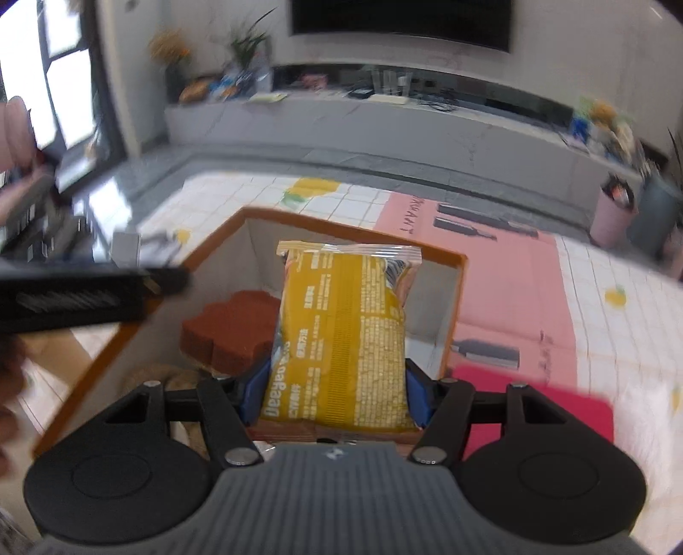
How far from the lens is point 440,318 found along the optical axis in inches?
10.78

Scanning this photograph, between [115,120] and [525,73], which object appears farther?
[115,120]

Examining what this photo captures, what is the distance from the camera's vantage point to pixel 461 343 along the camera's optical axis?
0.993 ft

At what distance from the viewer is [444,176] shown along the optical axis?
1425 millimetres

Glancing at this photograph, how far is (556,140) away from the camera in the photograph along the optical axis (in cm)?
116.0

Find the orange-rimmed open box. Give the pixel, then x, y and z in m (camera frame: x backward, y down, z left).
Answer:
(456, 299), at (-0.212, 0.008, -0.084)

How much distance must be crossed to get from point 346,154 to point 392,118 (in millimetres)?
327

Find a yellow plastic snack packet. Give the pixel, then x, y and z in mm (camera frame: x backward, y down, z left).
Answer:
(342,337), at (-123, 19, -2)

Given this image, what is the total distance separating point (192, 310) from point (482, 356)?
0.273 m

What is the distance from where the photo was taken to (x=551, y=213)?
1.218 m

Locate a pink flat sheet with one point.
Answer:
(578,410)

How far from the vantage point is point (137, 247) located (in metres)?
0.340

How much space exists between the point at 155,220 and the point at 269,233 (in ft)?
1.046

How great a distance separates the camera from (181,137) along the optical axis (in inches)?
76.17

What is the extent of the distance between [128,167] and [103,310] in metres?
2.371

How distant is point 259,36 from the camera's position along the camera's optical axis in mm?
1431

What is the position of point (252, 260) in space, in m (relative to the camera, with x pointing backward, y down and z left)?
(-0.319, -0.028, 0.085)

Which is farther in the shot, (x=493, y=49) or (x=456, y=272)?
(x=493, y=49)

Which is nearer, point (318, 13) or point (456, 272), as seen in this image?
point (456, 272)

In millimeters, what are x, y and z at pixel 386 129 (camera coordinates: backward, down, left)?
(-1449, -790, -255)
